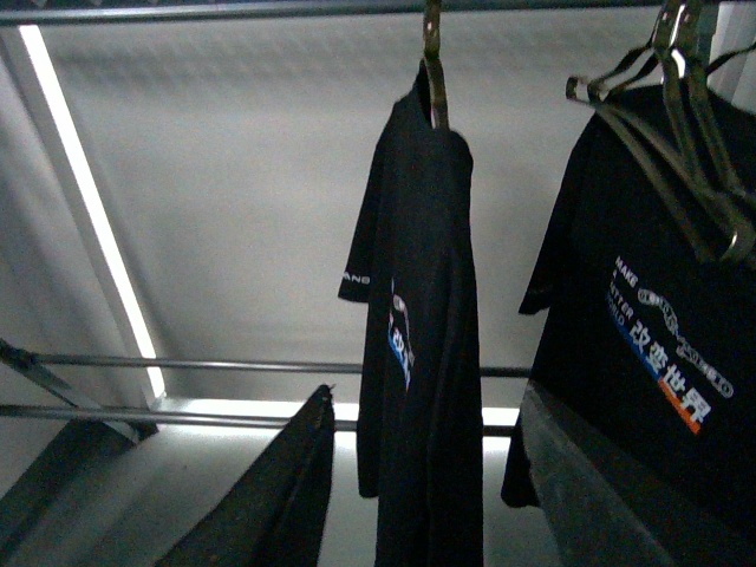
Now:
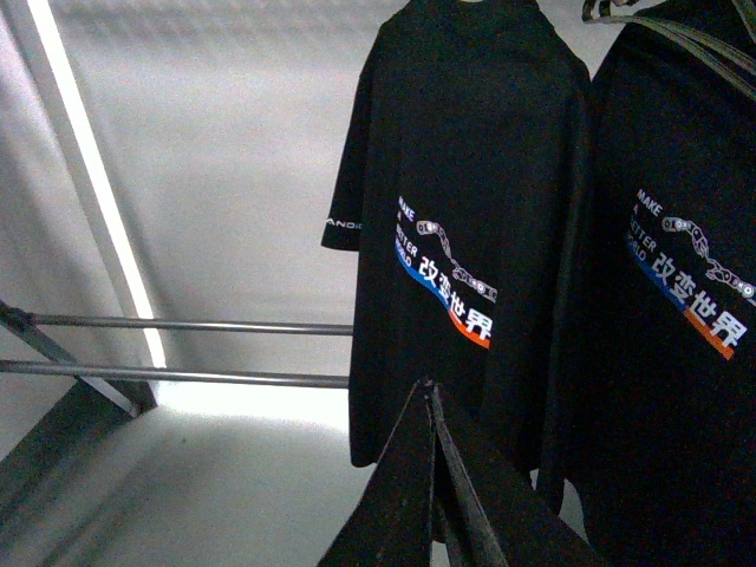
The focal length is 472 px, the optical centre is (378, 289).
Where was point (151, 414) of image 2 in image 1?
[153, 439]
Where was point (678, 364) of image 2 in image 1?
[654, 428]
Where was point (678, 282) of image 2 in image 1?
[653, 353]
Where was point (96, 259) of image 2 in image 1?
[96, 291]
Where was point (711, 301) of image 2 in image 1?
[681, 376]
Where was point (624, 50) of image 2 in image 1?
[600, 129]
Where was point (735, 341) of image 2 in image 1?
[701, 418]
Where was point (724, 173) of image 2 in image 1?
[690, 262]
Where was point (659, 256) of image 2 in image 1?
[636, 325]
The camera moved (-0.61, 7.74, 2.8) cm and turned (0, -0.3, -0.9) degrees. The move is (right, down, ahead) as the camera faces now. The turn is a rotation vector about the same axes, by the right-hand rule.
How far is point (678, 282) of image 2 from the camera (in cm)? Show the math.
Same point in image 1: (653, 353)
Lens distortion: small
Without the rotation = (653, 353) rotated by (0, 0.3, 0.9) degrees = (655, 358)
Shift in y = 358 - 282 = 76 px
Pixels from centre = 358 - 289 = 69 px
Depth = (focal length * move down - pixels from centre * move ahead) / shift = (472 * 7.74 - 69 * 2.8) / 76 = (3653.28 - 193.2) / 76 = 3460.08 / 76 = 45.5 cm
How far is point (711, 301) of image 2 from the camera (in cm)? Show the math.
Same point in image 1: (681, 376)
Lens distortion: small
Without the rotation = (681, 376) rotated by (0, 0.3, 0.9) degrees = (683, 381)
Shift in y = 381 - 301 = 80 px
Pixels from centre = 381 - 289 = 92 px
Depth = (focal length * move down - pixels from centre * move ahead) / shift = (472 * 7.74 - 92 * 2.8) / 80 = (3653.28 - 257.6) / 80 = 3395.68 / 80 = 42.4 cm
